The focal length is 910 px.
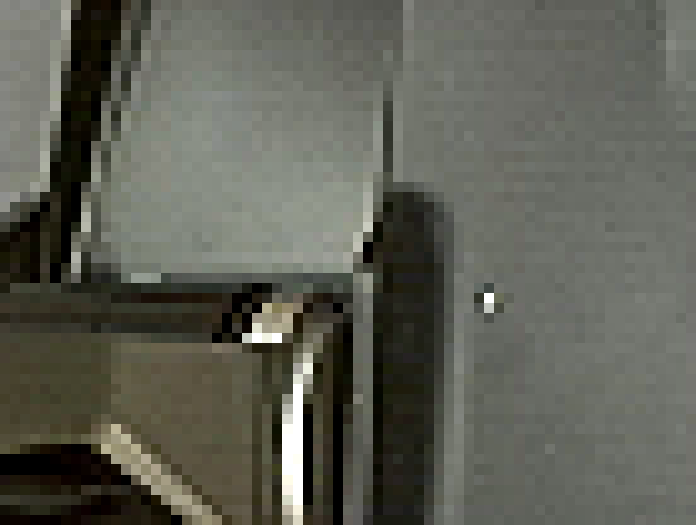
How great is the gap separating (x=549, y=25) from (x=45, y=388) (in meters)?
0.292

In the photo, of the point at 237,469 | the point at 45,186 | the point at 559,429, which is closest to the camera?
the point at 237,469

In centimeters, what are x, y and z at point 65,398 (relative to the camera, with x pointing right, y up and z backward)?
(-7.6, -3.7, -24.6)

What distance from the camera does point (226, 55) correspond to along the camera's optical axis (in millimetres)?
516

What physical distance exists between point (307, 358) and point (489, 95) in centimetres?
15.9

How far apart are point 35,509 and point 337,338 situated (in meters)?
0.139

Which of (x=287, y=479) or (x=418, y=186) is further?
(x=418, y=186)

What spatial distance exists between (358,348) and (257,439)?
0.070m

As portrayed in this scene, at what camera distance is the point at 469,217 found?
41.6 cm

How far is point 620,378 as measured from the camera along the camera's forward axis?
385mm

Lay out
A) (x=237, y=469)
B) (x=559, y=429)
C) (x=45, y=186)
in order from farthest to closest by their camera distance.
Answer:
(x=45, y=186)
(x=559, y=429)
(x=237, y=469)

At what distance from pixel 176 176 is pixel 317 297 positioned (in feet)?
0.564

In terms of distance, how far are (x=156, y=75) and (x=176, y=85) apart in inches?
0.60

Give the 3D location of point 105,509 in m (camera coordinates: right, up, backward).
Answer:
(-0.077, -0.079, -0.289)

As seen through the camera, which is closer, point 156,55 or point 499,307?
point 499,307

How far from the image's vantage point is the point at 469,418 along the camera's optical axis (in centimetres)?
39.5

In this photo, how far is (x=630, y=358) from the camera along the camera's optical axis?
387mm

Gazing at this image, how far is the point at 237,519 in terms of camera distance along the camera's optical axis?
0.329 metres

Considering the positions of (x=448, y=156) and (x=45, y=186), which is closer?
(x=448, y=156)

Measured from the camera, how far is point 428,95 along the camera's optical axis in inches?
17.12

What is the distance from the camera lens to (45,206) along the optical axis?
0.498 m

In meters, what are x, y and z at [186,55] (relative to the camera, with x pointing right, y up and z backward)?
(-0.091, 0.117, -0.525)

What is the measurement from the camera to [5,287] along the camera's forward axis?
1.294 feet
